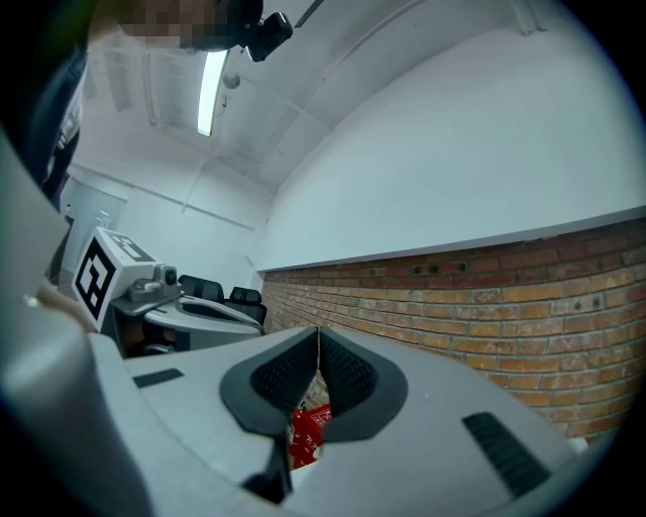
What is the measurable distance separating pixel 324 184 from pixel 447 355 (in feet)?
4.715

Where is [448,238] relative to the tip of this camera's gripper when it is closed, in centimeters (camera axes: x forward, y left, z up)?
(32.5, -44.8, 10.5)

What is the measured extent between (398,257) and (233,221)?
2.604 meters

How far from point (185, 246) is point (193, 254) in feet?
0.597

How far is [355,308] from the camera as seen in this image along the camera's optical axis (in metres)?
0.843

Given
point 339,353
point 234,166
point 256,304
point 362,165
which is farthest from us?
point 234,166

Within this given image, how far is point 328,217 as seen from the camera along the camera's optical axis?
1.098 meters

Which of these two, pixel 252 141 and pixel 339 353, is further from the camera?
pixel 252 141

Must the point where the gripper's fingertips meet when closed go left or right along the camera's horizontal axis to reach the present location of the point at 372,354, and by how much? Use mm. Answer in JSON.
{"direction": "right", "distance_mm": 34}

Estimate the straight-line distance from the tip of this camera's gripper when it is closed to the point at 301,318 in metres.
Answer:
1.259

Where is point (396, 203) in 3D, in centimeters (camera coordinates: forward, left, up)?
(65.3, -35.7, 23.7)

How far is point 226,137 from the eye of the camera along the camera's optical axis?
1.837m

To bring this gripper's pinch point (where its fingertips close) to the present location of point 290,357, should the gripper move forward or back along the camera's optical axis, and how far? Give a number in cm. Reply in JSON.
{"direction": "back", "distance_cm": 3.4}

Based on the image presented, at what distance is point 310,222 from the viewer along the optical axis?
1.315 m

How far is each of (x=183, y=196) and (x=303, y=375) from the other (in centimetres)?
308.8

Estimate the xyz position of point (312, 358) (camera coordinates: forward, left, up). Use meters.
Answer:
(0.094, 0.005, -0.073)

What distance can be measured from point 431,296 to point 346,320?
0.496 metres

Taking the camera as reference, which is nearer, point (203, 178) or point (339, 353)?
point (339, 353)

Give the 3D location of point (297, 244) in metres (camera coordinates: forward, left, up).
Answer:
(1.395, 0.212, 0.084)

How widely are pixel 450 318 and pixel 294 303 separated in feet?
4.089

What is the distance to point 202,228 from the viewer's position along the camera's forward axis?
208.9 cm

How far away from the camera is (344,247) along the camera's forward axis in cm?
86.1

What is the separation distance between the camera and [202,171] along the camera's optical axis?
214.1 centimetres

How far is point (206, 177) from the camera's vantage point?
2182 mm

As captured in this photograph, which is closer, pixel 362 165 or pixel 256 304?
pixel 362 165

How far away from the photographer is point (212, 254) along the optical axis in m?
2.134

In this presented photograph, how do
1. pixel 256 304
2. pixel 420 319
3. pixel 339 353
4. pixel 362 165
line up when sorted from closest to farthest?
pixel 339 353 < pixel 420 319 < pixel 362 165 < pixel 256 304
